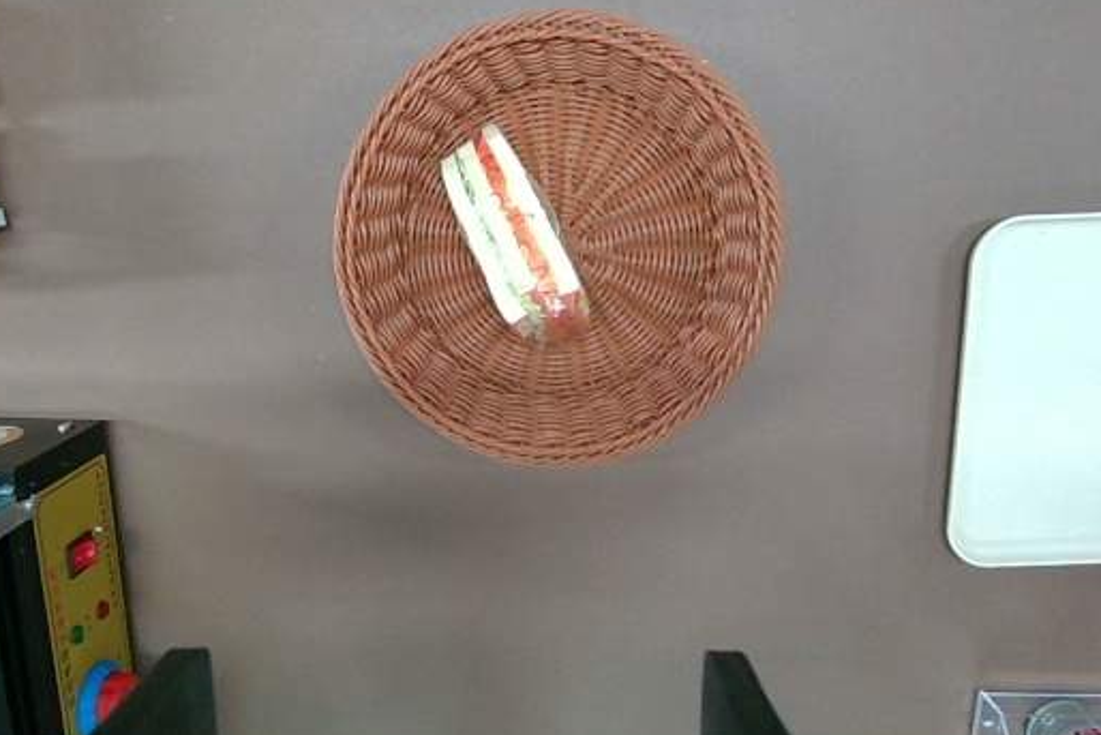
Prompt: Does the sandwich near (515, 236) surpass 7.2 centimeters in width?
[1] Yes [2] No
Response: 2

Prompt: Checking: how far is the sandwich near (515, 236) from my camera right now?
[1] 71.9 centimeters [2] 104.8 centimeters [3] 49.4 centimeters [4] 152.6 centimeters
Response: 3

